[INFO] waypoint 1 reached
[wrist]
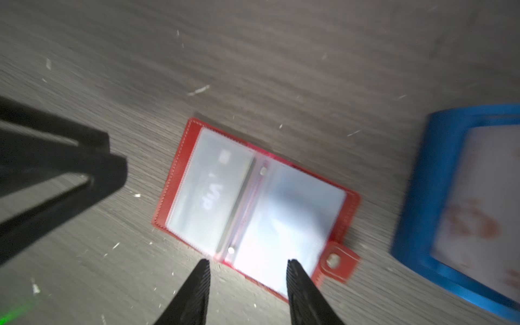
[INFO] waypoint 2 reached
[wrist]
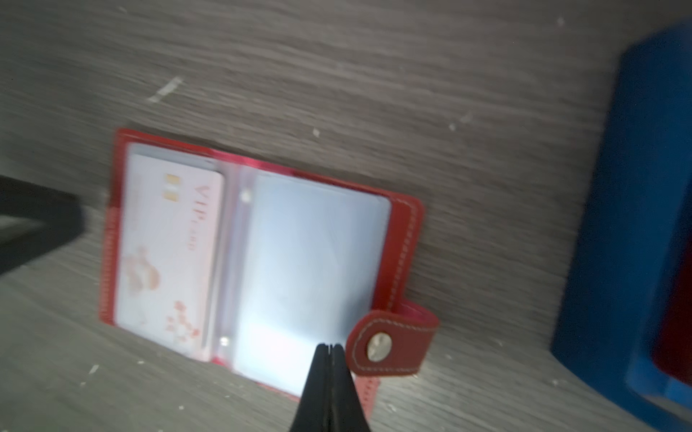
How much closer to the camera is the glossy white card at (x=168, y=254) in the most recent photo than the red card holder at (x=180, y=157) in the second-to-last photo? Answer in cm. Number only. 5.3
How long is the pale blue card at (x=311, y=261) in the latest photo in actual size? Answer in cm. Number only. 9.2
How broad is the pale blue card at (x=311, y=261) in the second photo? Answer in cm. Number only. 6.0
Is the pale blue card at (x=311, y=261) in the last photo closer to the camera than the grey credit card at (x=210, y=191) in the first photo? yes
